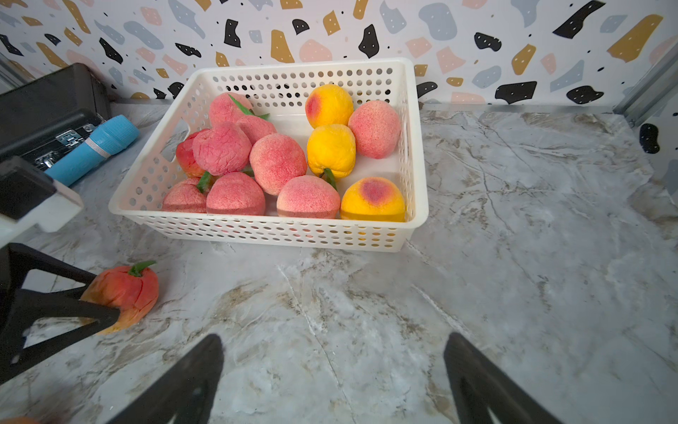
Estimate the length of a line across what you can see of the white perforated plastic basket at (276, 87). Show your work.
Actual span ≈ 34.0 cm
Opposite edges: (130, 167), (423, 153)
Span in the image = sqrt((423 - 130)^2 + (167 - 153)^2) = 293 px
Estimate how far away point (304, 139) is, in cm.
39.1
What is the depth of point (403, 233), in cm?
23.1
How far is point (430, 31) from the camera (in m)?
0.347
